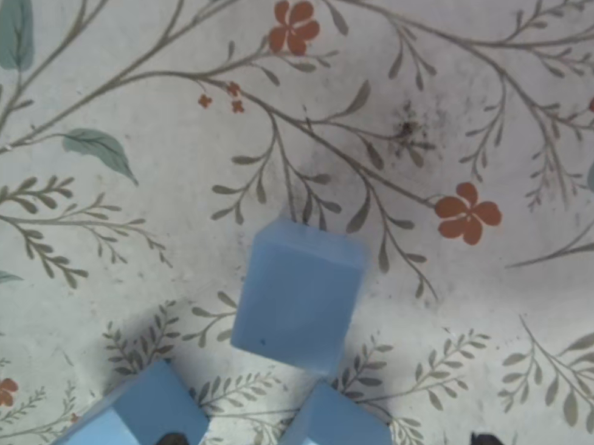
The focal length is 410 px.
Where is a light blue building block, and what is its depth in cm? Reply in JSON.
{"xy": [307, 264], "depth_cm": 10.6}
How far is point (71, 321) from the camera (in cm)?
14.8
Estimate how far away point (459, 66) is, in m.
0.124
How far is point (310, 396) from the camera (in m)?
0.138
